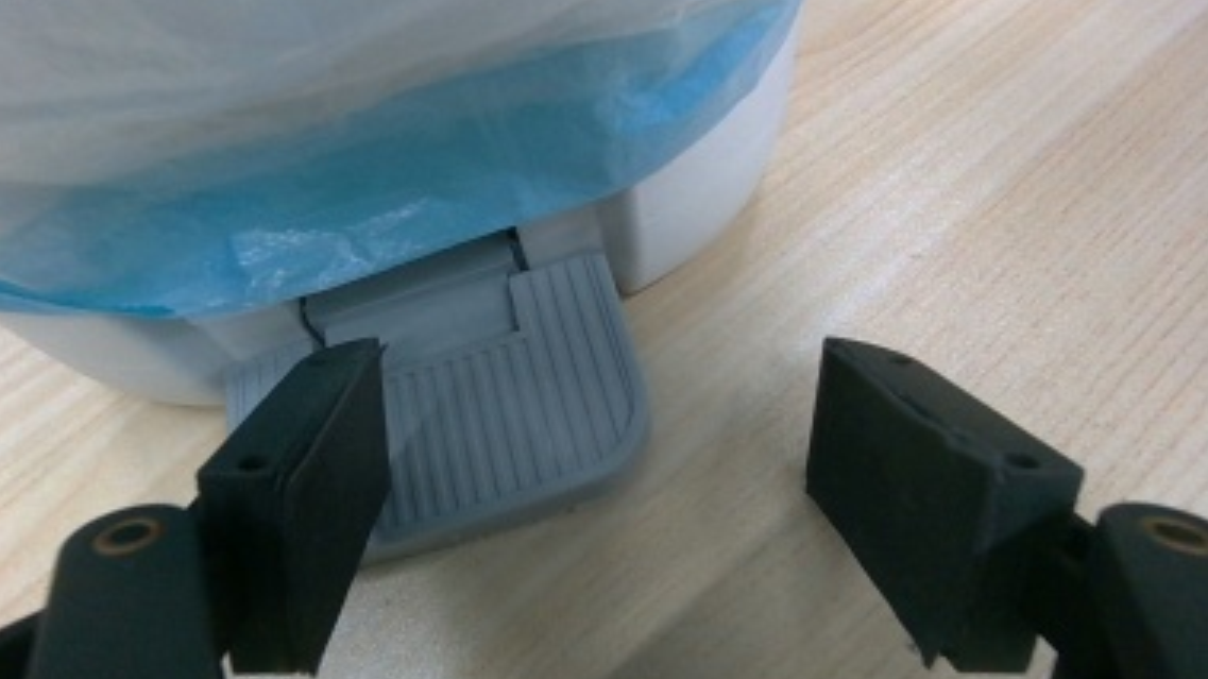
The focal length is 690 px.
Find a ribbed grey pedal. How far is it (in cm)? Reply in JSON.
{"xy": [517, 406], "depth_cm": 11.0}
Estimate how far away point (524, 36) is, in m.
0.07
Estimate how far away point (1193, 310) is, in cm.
11.3
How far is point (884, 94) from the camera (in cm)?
15.2
